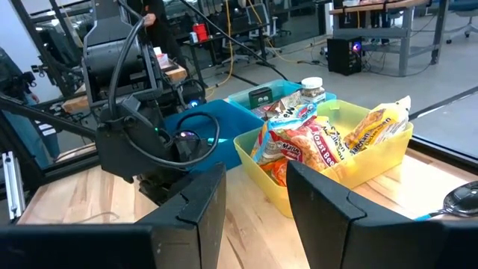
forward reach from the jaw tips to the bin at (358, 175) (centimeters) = 22.5
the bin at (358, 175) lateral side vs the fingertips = right
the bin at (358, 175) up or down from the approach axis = down
